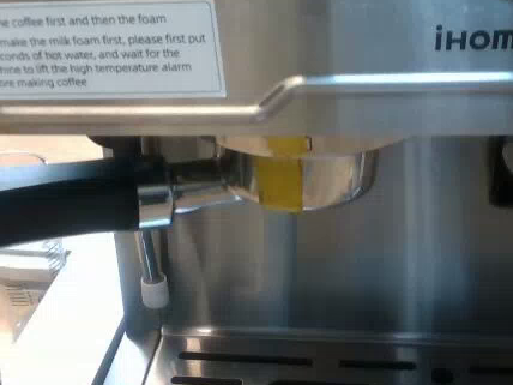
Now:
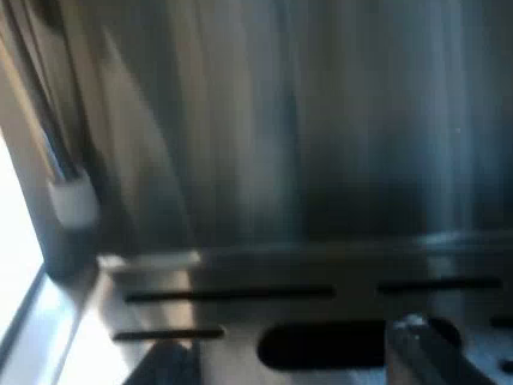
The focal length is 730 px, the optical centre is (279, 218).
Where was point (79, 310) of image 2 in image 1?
[150, 360]
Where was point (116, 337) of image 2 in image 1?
[174, 381]
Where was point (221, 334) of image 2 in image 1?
[240, 383]
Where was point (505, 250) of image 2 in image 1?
[420, 346]
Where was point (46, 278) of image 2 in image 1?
[125, 336]
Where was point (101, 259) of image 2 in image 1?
[163, 327]
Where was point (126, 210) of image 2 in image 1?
[185, 298]
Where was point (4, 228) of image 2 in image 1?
[94, 297]
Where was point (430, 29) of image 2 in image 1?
[380, 216]
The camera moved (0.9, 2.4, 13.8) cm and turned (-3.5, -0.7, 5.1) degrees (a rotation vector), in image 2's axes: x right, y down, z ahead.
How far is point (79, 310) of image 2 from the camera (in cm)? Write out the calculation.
Same point in image 1: (150, 360)
Lens distortion: small
Without the rotation = (150, 360) rotated by (3.5, 0.7, -5.1) degrees = (171, 324)
Parallax in x = 171 - 79 = 92 px
Pixels from centre = 171 - 279 = -108 px
Depth = (focal length · move right - pixels from centre · move ahead) / parallax = (730 · 0.9 - (-108) · 13.8) / 92 = (657 - (-1490.4)) / 92 = 2147.4 / 92 = 23.3 cm
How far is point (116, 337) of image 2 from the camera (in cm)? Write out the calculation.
Same point in image 1: (174, 381)
Lens distortion: small
Without the rotation = (174, 381) rotated by (3.5, 0.7, -5.1) degrees = (197, 343)
Parallax in x = 197 - 116 = 81 px
Pixels from centre = 197 - 279 = -82 px
Depth = (focal length · move right - pixels from centre · move ahead) / parallax = (730 · 0.9 - (-82) · 13.8) / 81 = (657 - (-1131.6)) / 81 = 1788.6 / 81 = 22.1 cm
